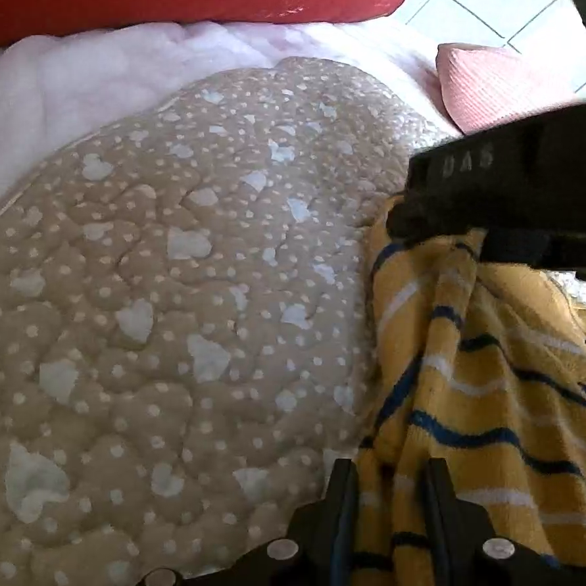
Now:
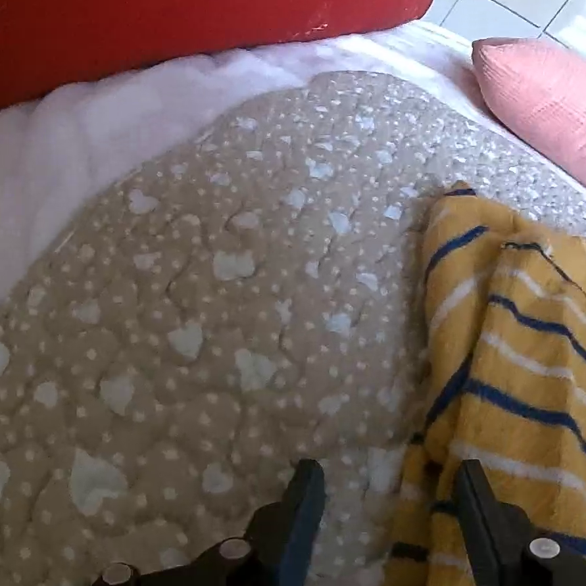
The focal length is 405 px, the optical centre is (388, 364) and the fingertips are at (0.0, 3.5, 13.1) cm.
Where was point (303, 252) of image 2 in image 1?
[261, 237]
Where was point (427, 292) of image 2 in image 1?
[374, 291]
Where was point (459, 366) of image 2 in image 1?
[406, 368]
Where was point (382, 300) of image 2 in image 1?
[338, 294]
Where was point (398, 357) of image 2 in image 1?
[352, 354]
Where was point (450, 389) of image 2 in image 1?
[399, 391]
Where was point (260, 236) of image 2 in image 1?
[218, 216]
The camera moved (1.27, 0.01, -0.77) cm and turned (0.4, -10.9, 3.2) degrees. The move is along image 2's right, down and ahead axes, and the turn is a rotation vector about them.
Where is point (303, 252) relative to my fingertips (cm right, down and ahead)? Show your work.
Same point in image 1: (261, 237)
Lens distortion: too large to triangulate
Estimated depth ≈ 17.1 cm
Right of the camera ≈ -3.8 cm
Down from the camera ≈ -4.9 cm
From the fingertips = (right, down, depth) - fingertips = (-3.8, -4.9, 17.1) - (0.0, 3.5, 13.1) = (-3.8, -8.4, 4.0) cm
Would closing now pinch that exact spot? no
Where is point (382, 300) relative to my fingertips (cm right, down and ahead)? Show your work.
Same point in image 1: (338, 294)
Lens distortion: small
With the camera's turn undone = (338, 294) rotated by (-0.4, 10.9, -3.2) degrees = (412, 298)
Parallax in x = 412 - 382 = 30 px
Pixels from centre = 412 - 388 = 24 px
Depth = (focal length · move right - pixels from centre · move ahead) / parallax = (405 · 1.27 - 24 · (-0.77)) / 30 = (514.35 - (-18.48)) / 30 = 532.83 / 30 = 17.8 cm
Right of the camera = (x - centre x) · depth / focal length = (382 - 388) · 17.8 / 405 = -0.3 cm
Down from the camera = (y - centre y) · depth / focal length = (300 - 364) · 17.8 / 405 = -2.8 cm
From the fingertips = (right, down, depth) - fingertips = (-0.3, -2.8, 17.8) - (0.0, 3.5, 13.1) = (-0.3, -6.3, 4.7) cm
Would closing now pinch that exact spot? no
